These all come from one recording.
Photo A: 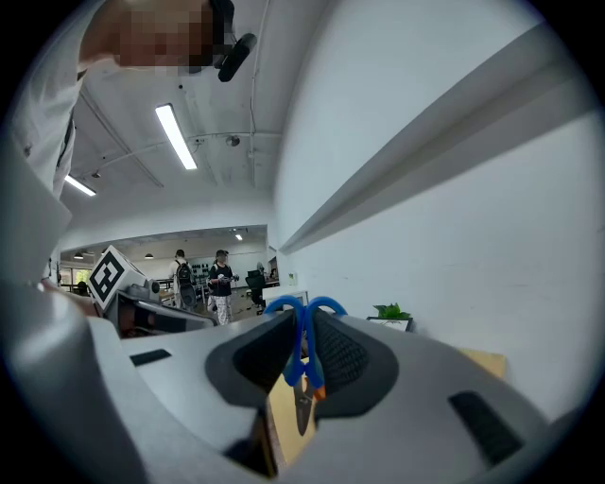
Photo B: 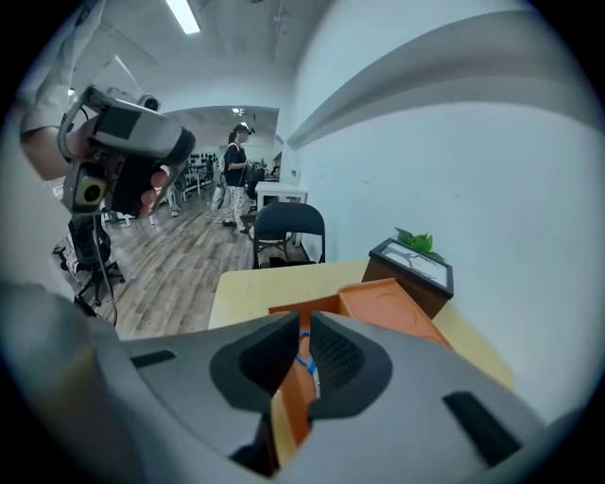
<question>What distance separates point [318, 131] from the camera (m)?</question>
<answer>about 1.30 metres</answer>
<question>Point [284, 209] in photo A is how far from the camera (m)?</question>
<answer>about 2.20 metres</answer>
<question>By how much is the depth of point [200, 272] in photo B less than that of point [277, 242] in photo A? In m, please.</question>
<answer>2.00 metres</answer>
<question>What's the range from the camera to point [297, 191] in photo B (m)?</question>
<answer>about 1.70 metres</answer>
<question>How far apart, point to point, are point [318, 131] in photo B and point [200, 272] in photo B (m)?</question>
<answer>about 1.96 metres</answer>
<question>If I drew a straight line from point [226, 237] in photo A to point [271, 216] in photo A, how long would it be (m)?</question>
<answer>about 2.91 metres</answer>
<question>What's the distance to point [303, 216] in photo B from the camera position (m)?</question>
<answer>about 0.92 metres</answer>
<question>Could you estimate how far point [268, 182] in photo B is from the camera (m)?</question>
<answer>about 2.15 metres</answer>
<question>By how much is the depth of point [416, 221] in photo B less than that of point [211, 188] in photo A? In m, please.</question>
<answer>2.64 metres</answer>
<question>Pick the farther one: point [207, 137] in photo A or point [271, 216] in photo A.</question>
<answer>point [271, 216] in photo A</answer>
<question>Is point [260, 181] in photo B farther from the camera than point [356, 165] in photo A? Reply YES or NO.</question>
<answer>YES</answer>
